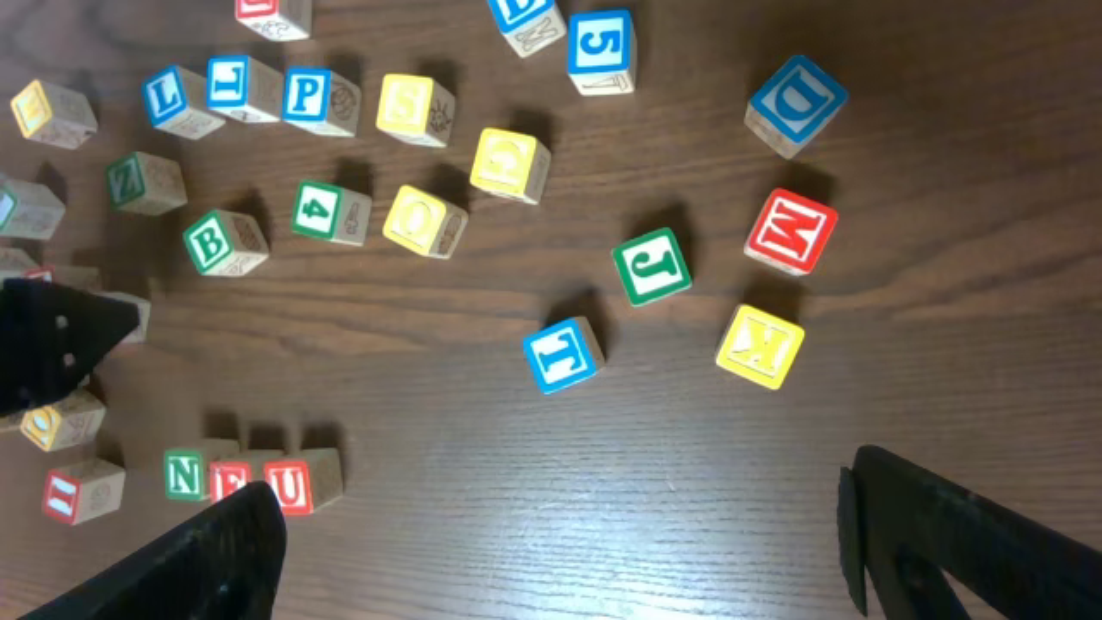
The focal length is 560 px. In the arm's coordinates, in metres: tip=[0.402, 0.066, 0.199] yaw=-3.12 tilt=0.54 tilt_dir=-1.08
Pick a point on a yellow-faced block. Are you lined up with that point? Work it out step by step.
Yellow-faced block: at (763, 338)
Spot straight below the gripper: (651, 391)
Error right in the image: about 0.053 m
Error up in the image: about 0.029 m
Image right, in the arm's axes = (cos(yaw), sin(yaw)) = (cos(-3.12), sin(-3.12)) = (-1.000, -0.022)
Image up, in the arm's axes = (-sin(yaw), cos(yaw)) = (0.022, -1.000)
Move = error right * image right + error up * image up = 0.053 * (-1.000, -0.022) + 0.029 * (0.022, -1.000) = (-0.052, -0.030) m
Target = tip + move = (0.402, 0.066) + (-0.052, -0.030) = (0.350, 0.036) m
Distance to move = sqrt((-0.052)^2 + (-0.030)^2) = 0.060 m
Lined up (within 0.02 m)? 0.060 >= 0.02, so no
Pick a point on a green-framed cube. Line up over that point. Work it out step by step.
Green-framed cube: at (648, 259)
Spot straight below the gripper: (651, 391)
Error right in the image: about 0.002 m
Error up in the image: about 0.066 m
Image right, in the arm's axes = (cos(yaw), sin(yaw)) = (cos(-3.12), sin(-3.12)) = (-1.000, -0.022)
Image up, in the arm's axes = (-sin(yaw), cos(yaw)) = (0.022, -1.000)
Move = error right * image right + error up * image up = 0.002 * (-1.000, -0.022) + 0.066 * (0.022, -1.000) = (-0.001, -0.066) m
Target = tip + move = (0.402, 0.066) + (-0.001, -0.066) = (0.401, 0.000) m
Distance to move = sqrt((-0.001)^2 + (-0.066)^2) = 0.066 m
Already lined up (within 0.02 m)? 0.066 >= 0.02, so no
